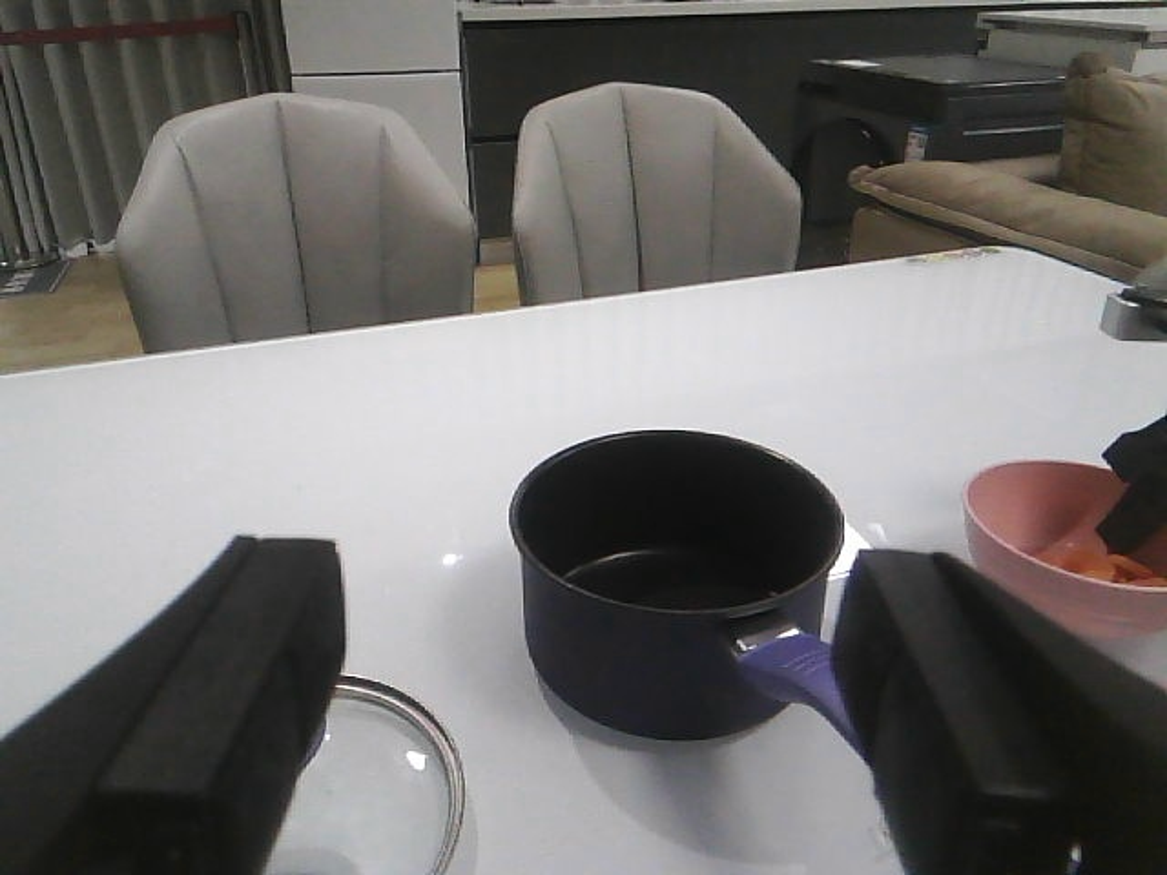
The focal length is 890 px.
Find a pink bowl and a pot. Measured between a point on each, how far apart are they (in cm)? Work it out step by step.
Pink bowl: pixel (1023, 505), depth ≈ 54.7 cm
Pot: pixel (679, 551), depth ≈ 55.3 cm
Difference across the image ≈ 21.0 cm
Depth difference = 55.3 - 54.7 = 0.6 cm
Straight-line distance = √(difference across the image² + depth difference²) = √(21.0² + 0.6²) = 21.0 cm
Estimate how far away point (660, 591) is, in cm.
52.8
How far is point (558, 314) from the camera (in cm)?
95.8
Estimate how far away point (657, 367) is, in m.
0.831
